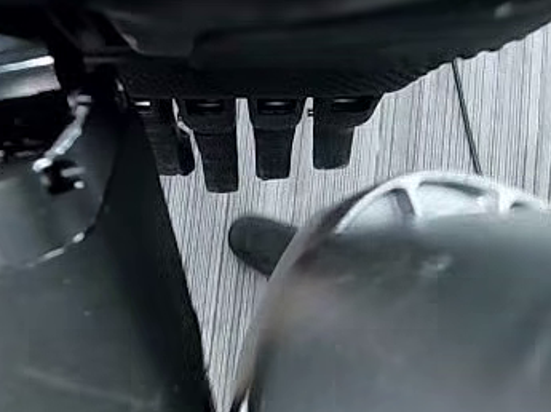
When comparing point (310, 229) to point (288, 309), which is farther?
point (310, 229)

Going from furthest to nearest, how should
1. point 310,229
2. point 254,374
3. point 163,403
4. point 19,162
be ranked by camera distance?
point 310,229 > point 254,374 > point 163,403 > point 19,162

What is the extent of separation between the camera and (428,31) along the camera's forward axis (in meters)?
0.063

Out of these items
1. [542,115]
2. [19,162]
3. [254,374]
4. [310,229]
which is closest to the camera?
[19,162]

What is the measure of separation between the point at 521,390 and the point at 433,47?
1.71 inches

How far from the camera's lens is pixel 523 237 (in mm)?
67

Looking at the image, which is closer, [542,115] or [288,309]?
[288,309]

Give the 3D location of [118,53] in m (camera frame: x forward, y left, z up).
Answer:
(0.061, 0.020, 0.020)

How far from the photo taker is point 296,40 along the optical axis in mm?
62

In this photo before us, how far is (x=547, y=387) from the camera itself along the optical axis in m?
0.052

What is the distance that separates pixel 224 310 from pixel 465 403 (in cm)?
54.1

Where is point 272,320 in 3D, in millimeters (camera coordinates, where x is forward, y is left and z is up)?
(101, 1, -24)

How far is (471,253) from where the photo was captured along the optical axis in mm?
68

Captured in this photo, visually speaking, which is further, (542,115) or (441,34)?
(542,115)

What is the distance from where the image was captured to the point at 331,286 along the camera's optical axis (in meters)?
0.100

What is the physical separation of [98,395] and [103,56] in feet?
0.161

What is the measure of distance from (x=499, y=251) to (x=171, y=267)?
47 millimetres

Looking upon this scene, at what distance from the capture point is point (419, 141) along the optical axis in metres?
0.592

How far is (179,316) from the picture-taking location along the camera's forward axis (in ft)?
0.255

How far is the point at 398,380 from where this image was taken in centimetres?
6.0

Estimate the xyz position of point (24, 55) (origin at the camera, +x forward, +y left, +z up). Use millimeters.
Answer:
(55, 30, 18)

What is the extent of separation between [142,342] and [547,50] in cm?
65.5
